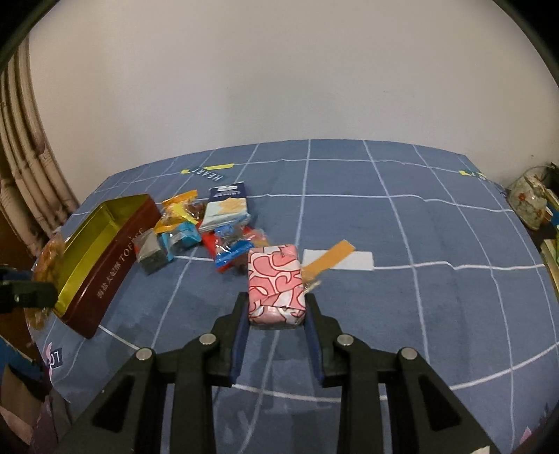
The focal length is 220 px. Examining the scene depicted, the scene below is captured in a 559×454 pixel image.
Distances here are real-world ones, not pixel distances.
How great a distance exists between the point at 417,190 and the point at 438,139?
260 millimetres

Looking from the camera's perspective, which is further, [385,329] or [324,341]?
[385,329]

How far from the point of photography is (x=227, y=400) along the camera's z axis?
0.131m

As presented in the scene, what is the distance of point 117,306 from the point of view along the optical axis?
0.209 meters

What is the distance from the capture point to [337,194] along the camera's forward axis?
29.6cm

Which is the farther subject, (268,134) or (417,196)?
(268,134)

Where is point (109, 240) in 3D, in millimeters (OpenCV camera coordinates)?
(-337, -2, 341)

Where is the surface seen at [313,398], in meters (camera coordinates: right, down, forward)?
(0.028, 0.116, 0.125)

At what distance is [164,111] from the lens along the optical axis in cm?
46.3

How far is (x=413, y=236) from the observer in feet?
0.712

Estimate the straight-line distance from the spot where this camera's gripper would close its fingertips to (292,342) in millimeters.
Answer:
58

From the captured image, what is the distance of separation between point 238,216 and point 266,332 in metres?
0.136

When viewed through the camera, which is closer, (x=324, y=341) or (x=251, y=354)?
(x=324, y=341)

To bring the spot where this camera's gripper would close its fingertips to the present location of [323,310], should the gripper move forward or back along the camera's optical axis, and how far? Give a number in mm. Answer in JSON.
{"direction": "forward", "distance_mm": 48}

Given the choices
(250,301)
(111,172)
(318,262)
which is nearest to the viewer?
(250,301)

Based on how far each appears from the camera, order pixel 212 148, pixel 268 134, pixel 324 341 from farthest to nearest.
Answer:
pixel 212 148 → pixel 268 134 → pixel 324 341

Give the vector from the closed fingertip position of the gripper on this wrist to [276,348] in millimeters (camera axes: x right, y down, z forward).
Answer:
(0, 51, 31)

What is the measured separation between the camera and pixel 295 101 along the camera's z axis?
1.343 ft

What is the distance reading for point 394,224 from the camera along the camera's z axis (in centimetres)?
23.6

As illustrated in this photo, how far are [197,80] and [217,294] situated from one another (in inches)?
19.90

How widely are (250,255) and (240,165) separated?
340 mm

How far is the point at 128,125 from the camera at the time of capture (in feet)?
1.630

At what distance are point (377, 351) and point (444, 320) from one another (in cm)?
13.3

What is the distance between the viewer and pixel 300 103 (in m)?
0.411

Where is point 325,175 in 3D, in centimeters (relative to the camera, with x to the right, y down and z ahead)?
(8.3, -10.9, 33.9)

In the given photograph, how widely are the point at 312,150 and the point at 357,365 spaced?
433 millimetres

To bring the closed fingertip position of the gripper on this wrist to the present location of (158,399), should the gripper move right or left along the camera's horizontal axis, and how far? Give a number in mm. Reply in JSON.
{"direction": "left", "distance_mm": 43}
